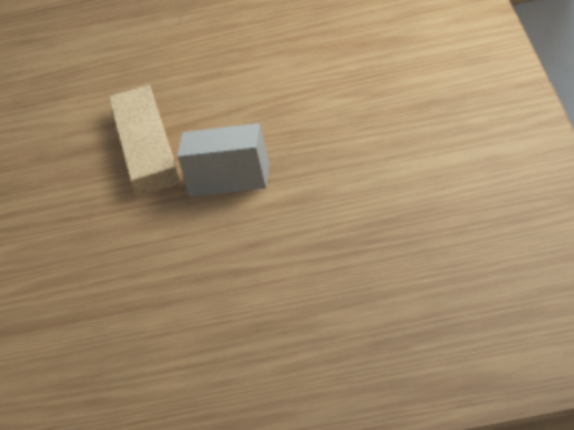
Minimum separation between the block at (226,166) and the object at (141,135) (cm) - 1.1 cm
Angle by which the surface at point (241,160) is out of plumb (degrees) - 0°
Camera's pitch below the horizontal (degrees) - 37°
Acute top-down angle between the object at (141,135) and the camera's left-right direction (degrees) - 76°
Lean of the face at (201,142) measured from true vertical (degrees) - 90°
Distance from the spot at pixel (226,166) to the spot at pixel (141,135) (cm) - 12.4 cm
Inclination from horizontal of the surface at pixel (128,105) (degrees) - 0°
